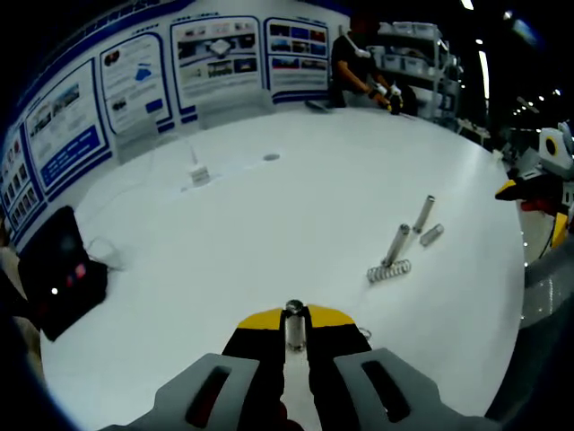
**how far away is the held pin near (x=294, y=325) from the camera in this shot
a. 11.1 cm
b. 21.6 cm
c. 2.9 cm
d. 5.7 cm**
a.

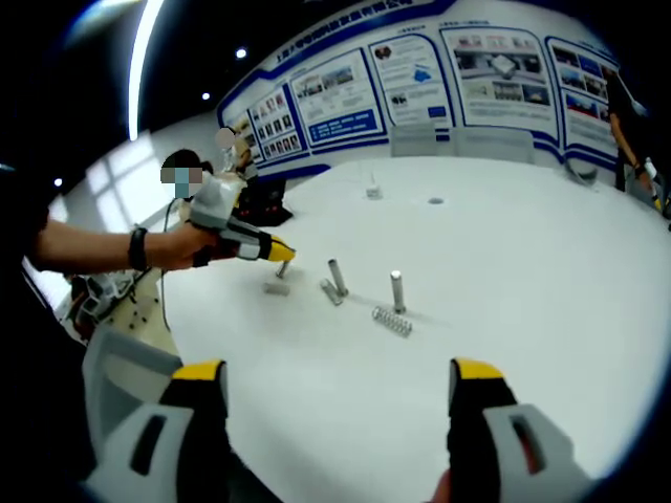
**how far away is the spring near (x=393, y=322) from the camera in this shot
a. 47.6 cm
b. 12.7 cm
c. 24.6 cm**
c.

